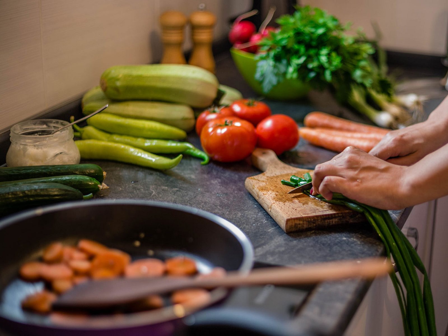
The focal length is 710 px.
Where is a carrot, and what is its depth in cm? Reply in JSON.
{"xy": [339, 123], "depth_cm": 117.5}
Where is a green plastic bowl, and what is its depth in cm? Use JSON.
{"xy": [277, 90], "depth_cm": 130.2}
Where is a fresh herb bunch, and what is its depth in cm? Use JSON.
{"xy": [329, 63], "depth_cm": 119.4}
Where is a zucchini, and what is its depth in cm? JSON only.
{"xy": [161, 84], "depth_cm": 110.4}
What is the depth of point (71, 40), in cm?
109.0
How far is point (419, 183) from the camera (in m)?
0.848
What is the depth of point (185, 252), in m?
0.797
